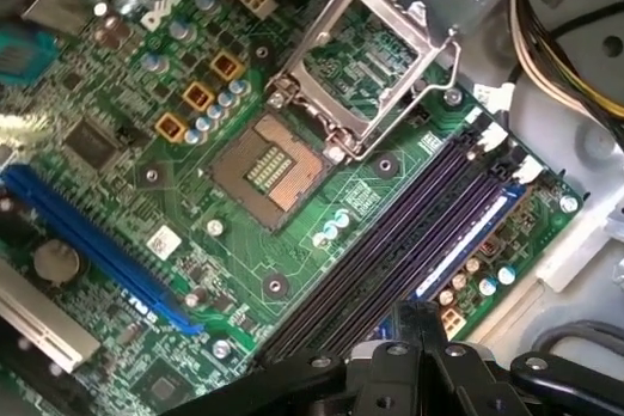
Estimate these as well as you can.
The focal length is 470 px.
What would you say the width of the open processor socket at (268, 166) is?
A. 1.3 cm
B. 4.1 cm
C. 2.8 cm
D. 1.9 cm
B. 4.1 cm
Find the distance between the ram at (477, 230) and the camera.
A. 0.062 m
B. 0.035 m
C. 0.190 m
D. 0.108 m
C. 0.190 m
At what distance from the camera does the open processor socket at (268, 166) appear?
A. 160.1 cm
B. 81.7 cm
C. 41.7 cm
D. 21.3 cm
D. 21.3 cm
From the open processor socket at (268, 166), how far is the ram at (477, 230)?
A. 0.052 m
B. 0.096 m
B. 0.096 m
